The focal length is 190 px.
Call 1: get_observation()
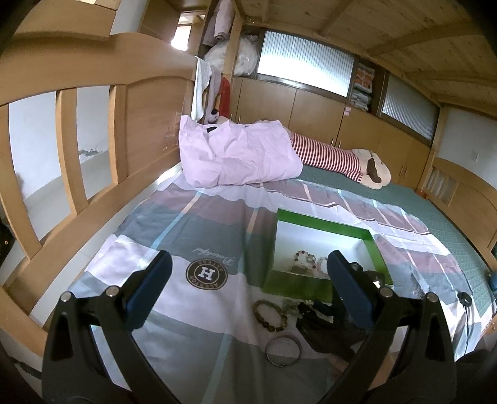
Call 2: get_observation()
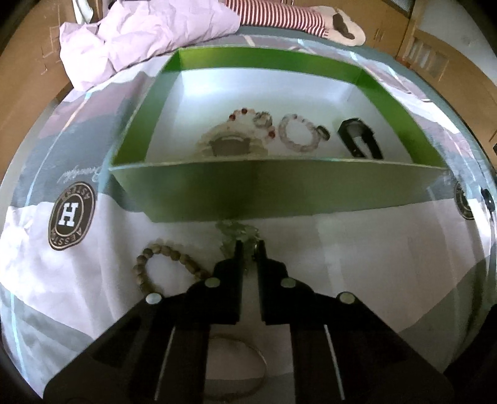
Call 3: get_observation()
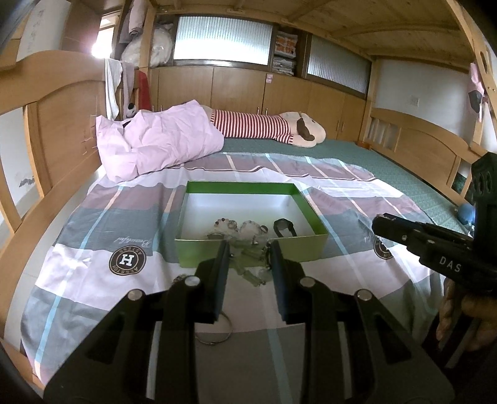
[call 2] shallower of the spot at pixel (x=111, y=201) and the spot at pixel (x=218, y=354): the spot at pixel (x=218, y=354)
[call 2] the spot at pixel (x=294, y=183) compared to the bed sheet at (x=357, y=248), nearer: the spot at pixel (x=294, y=183)
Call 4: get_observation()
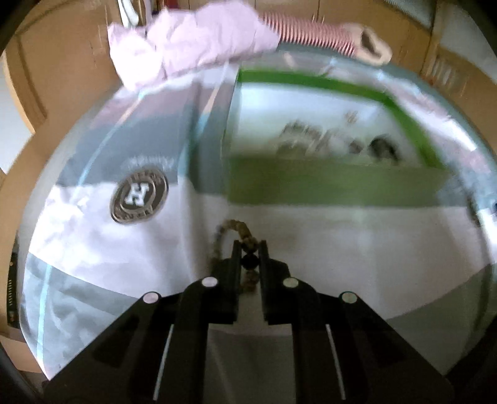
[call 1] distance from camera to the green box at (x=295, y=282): 303 millimetres
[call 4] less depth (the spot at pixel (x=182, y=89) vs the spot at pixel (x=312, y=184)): the spot at pixel (x=312, y=184)
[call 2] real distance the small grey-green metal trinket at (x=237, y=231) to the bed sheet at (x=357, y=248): 104 millimetres
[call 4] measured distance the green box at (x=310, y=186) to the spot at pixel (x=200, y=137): 167 millimetres
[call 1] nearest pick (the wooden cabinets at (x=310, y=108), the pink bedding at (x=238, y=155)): the pink bedding
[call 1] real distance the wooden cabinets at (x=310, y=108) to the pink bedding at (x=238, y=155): 843 millimetres
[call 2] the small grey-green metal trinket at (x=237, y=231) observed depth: 138 millimetres
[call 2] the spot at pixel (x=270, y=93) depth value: 242 millimetres
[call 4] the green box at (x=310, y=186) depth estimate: 164 millimetres
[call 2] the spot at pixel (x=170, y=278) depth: 120 millimetres
